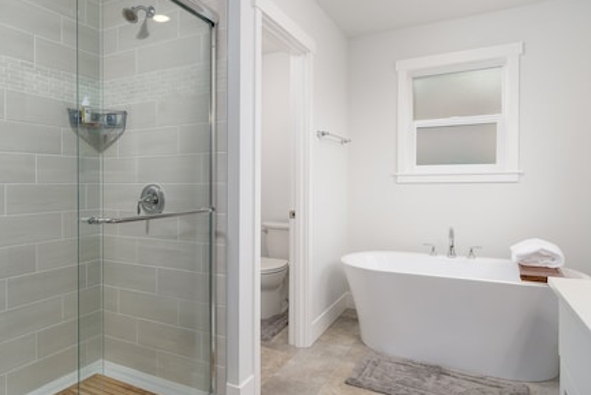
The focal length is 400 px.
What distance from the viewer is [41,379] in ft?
6.23

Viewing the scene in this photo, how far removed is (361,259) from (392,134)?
1.13 meters

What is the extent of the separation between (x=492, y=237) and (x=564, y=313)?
2022 millimetres

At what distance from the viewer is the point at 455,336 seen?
2622 millimetres

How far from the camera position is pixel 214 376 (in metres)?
2.03

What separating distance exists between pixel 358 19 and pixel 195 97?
191 cm

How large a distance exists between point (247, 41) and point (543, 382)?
8.29 feet

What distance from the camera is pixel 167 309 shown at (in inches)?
73.6

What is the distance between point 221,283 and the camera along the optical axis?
2.01 m

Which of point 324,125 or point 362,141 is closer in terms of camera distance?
point 324,125

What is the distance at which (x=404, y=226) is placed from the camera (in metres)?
3.52

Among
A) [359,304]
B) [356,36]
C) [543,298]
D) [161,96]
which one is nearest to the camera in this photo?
[161,96]

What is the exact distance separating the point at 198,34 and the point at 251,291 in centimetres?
134

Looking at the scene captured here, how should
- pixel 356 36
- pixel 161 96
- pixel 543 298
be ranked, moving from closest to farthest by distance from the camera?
pixel 161 96, pixel 543 298, pixel 356 36

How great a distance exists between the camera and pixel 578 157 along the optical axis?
3074mm

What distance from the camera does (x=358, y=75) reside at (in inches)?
142

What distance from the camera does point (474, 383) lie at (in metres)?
2.48

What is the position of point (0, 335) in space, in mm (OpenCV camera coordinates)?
(-1396, 652, 1762)

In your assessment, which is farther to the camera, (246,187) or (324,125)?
(324,125)

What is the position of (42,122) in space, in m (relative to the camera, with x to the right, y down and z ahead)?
(-1.27, -0.38, 1.82)

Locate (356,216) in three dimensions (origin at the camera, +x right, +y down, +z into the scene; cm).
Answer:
(52, 16, 368)

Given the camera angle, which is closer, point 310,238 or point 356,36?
point 310,238

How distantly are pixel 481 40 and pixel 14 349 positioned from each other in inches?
145
